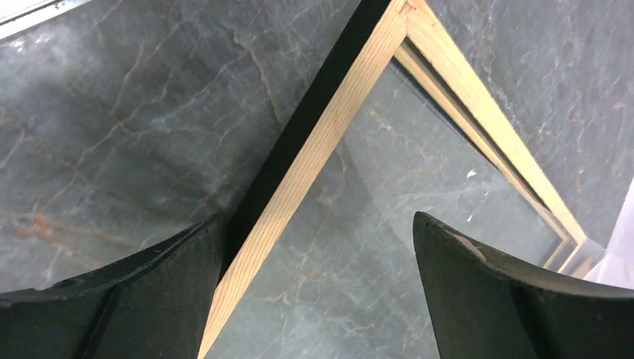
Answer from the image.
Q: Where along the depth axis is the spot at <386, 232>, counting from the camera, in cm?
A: about 22.1 cm
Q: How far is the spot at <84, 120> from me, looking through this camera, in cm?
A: about 10.9 cm
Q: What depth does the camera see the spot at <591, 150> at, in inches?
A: about 13.4 in
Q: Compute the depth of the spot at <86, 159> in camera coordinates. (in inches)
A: about 4.5 in
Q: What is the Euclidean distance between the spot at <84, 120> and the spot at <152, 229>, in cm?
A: about 5.1 cm
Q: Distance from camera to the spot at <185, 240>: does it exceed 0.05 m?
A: yes
